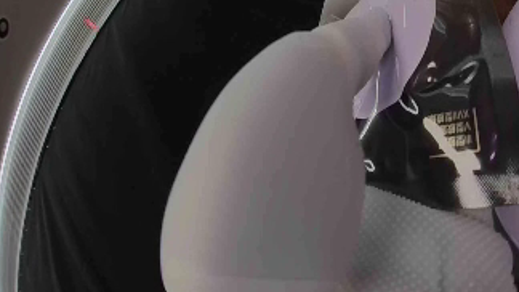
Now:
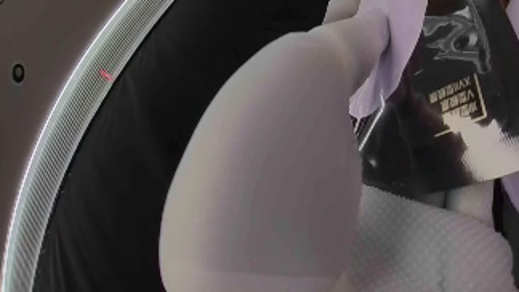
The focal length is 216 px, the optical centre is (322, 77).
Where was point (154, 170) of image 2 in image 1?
[138, 123]
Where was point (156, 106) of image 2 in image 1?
[141, 57]
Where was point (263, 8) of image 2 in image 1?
out of view
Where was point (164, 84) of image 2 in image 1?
[149, 34]
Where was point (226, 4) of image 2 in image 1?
out of view
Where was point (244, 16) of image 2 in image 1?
out of view
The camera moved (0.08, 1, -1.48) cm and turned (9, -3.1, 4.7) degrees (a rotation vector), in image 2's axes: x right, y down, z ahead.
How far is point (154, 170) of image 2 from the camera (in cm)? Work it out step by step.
Match in image 1: (138, 123)
Lens distortion: too large to triangulate
Estimated depth ≈ 67.5 cm
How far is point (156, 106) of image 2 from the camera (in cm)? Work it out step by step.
Match in image 1: (141, 57)
Lens distortion: too large to triangulate
Estimated depth ≈ 83.4 cm
